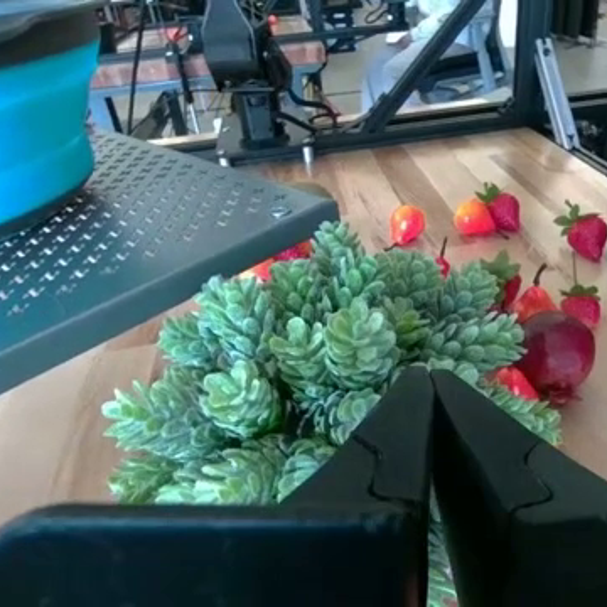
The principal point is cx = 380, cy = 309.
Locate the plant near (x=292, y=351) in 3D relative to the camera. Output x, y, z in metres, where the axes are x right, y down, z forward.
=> (-0.026, 0.013, 0.166)
